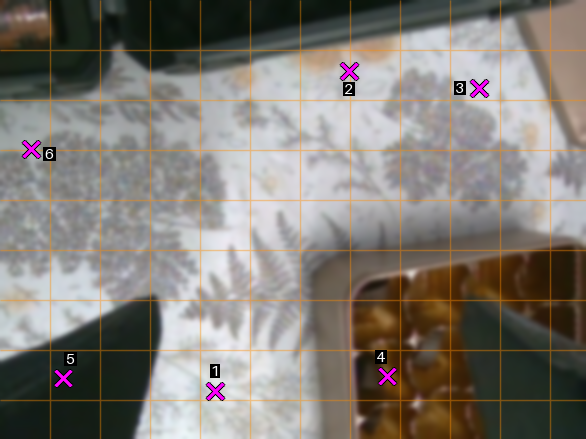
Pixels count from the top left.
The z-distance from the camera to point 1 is 0.341 metres.
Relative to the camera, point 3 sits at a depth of 0.374 metres.
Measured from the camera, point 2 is 0.345 metres away.
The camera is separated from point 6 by 0.298 metres.
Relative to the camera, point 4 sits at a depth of 0.350 metres.
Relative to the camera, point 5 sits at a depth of 0.094 metres.
